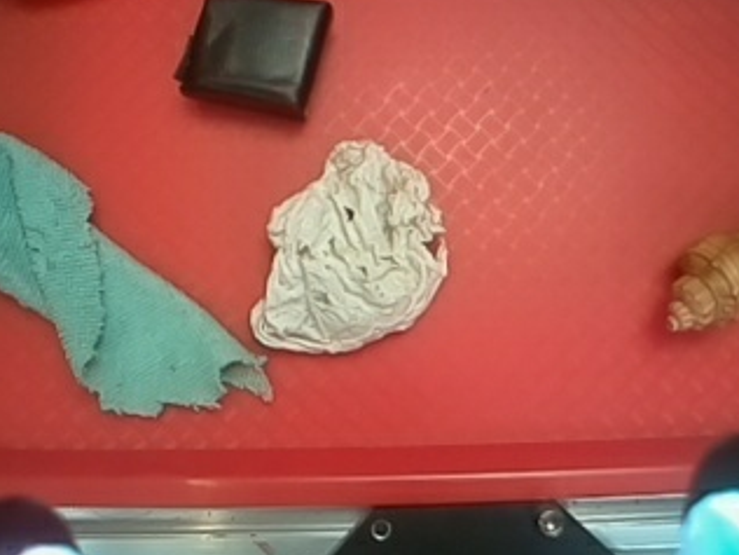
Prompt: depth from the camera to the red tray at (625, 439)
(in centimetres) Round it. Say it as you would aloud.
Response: twenty-eight centimetres

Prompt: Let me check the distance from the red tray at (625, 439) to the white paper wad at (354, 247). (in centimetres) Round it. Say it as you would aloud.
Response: twelve centimetres

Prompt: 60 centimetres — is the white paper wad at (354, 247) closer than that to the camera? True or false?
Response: true

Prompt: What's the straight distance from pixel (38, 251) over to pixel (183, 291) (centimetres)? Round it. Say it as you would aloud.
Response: five centimetres

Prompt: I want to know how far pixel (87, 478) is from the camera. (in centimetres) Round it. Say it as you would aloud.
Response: twenty-eight centimetres

